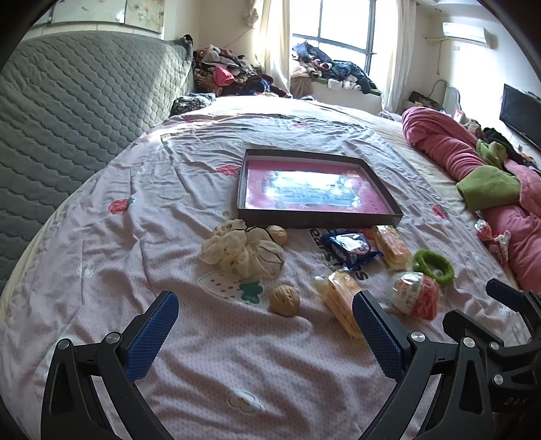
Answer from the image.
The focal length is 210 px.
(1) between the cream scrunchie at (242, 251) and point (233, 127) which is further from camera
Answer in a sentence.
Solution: In this photo, of the cream scrunchie at (242, 251) and point (233, 127), the more distant one is point (233, 127).
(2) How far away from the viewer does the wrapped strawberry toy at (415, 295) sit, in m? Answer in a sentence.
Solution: The distance from the camera to the wrapped strawberry toy at (415, 295) is 0.178m.
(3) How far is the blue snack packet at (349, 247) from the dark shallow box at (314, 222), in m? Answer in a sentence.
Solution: From the blue snack packet at (349, 247) to the dark shallow box at (314, 222) it is 0.074m.
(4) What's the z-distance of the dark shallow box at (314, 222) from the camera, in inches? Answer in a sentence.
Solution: The dark shallow box at (314, 222) lies at roughly 12.6in from the camera.
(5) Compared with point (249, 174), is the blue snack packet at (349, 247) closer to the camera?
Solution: Yes.
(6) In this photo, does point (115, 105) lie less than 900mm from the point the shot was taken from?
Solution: Yes.
